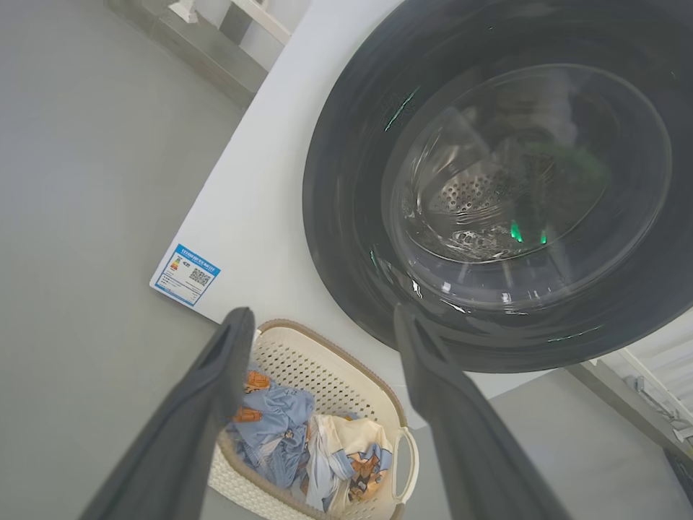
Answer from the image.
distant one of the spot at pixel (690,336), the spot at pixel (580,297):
the spot at pixel (690,336)
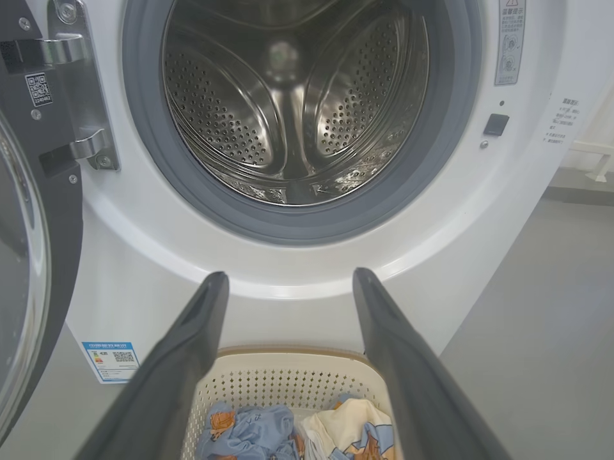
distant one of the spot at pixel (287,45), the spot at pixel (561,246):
the spot at pixel (561,246)
